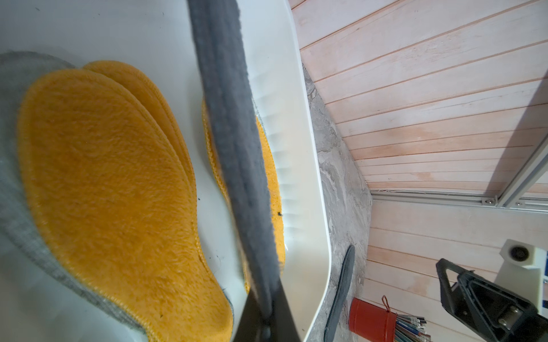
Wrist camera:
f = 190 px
Query: From the camera's point of view, which is nearer: pixel (181, 221) or pixel (358, 260)?
Result: Pixel (181, 221) is in front.
Query: From the camera's point of view, which is nearer: pixel (366, 287) or pixel (113, 25)?
Result: Pixel (113, 25) is in front.
Query: From the camera's point of view, which is nearer: pixel (320, 32) or pixel (66, 89)?
Result: Pixel (66, 89) is in front.
Query: Along the viewing direction, how far away is pixel (91, 242)?
Result: 0.105 metres or so.
